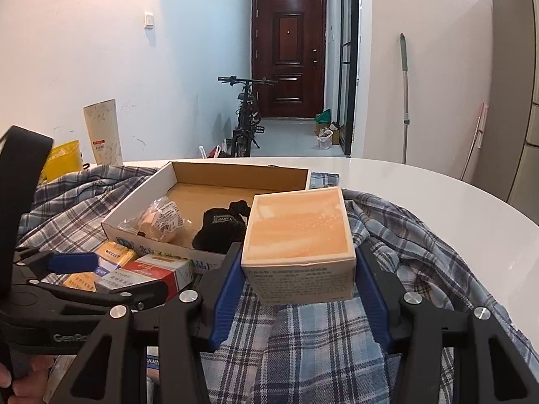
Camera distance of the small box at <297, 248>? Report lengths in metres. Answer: 0.107 metres
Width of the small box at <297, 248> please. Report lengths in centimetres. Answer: 4.9 centimetres
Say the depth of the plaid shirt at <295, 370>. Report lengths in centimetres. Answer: 14.2 centimetres
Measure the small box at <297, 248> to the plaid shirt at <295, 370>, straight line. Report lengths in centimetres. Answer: 11.1 centimetres
